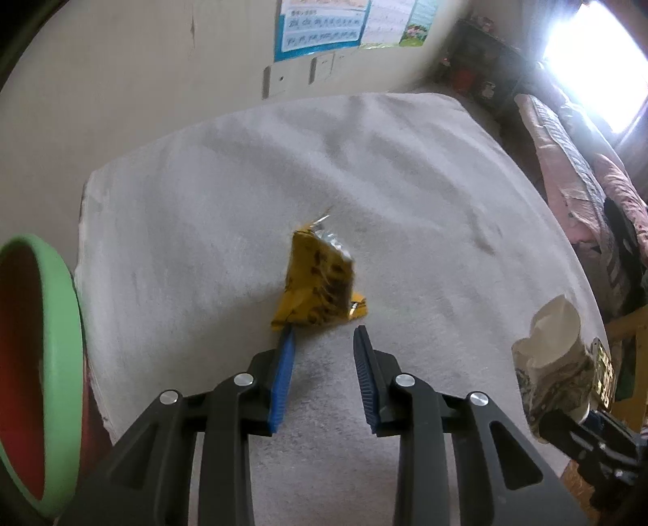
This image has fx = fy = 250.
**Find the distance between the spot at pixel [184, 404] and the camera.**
approx. 6.6 centimeters

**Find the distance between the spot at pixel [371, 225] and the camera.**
approx. 17.4 centimeters

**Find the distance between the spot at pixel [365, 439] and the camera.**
approx. 11.6 centimeters

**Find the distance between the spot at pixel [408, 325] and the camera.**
approx. 14.9 centimeters

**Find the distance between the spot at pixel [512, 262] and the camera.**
approx. 18.8 centimeters

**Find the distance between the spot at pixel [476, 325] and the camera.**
approx. 15.7 centimeters

